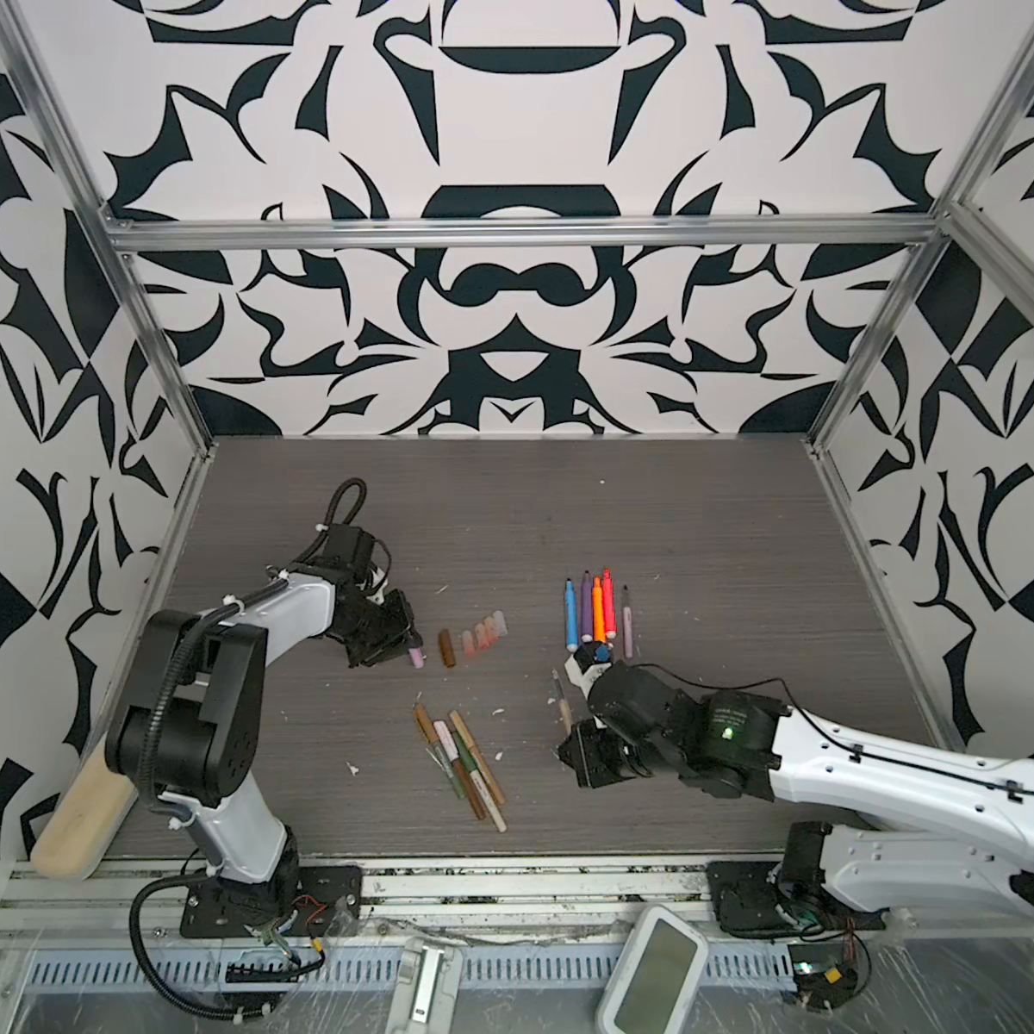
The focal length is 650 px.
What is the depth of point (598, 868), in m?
0.783
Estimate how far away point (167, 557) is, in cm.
112.5
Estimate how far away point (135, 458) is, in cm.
106.4
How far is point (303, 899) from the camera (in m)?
0.746
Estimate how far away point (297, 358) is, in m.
1.137
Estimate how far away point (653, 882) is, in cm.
76.8
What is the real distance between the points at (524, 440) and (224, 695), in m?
0.846
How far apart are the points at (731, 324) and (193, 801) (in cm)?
101.9
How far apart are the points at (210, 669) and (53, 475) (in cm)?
54.7
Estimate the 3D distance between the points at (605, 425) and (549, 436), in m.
0.110
